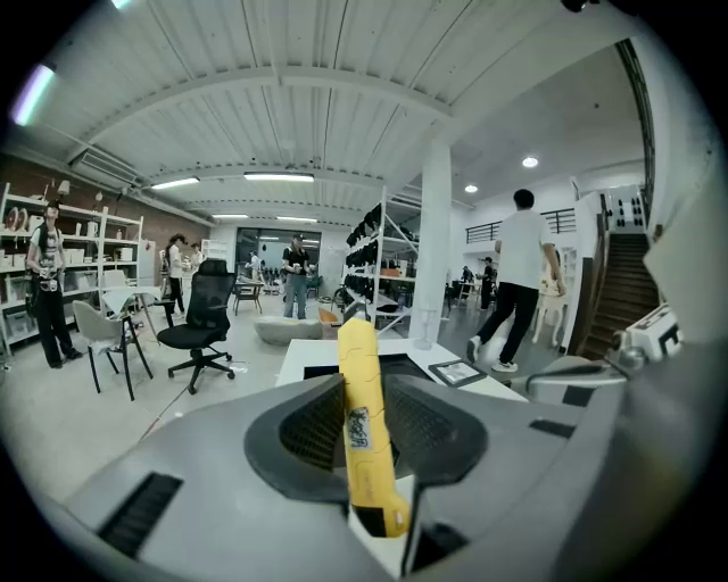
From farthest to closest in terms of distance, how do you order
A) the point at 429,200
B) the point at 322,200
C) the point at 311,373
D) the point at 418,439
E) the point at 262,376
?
the point at 322,200, the point at 429,200, the point at 262,376, the point at 311,373, the point at 418,439

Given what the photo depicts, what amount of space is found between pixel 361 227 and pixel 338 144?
54.13 inches

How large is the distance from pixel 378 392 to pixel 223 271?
2.110 metres

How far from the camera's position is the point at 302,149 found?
2.218 meters

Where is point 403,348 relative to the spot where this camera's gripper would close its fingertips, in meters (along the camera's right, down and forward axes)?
(0.148, 0.172, 0.542)

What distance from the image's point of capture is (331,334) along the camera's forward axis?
2401mm

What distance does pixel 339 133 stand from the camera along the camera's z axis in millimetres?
1889

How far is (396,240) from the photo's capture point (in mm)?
1890

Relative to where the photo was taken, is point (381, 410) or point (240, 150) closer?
point (381, 410)

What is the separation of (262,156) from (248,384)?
3439 mm

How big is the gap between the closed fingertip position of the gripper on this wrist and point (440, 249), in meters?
1.851

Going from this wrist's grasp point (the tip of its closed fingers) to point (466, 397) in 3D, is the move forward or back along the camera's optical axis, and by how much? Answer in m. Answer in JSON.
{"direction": "back", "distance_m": 0.046}

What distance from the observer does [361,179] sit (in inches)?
118.78

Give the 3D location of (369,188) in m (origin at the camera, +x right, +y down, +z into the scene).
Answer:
(0.107, -2.111, 3.184)

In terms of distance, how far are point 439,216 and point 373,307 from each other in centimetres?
122.8

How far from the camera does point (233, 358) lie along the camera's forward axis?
1.641m

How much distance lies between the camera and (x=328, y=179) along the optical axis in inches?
113.11

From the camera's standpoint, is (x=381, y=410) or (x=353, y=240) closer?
(x=381, y=410)

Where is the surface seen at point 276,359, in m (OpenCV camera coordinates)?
(-1.030, 0.810, 1.836)

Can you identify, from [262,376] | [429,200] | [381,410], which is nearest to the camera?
[381,410]

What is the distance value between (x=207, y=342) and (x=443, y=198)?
267.5 centimetres

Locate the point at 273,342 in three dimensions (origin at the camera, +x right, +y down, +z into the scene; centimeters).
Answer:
(-124.7, 70.8, 216.7)

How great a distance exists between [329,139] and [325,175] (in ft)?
2.855

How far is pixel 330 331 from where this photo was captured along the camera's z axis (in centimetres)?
244.9

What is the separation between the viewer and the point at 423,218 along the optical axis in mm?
1799

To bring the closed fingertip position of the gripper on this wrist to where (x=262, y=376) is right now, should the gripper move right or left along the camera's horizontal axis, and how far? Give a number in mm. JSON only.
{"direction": "left", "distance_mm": 1018}

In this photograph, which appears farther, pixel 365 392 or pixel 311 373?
pixel 311 373
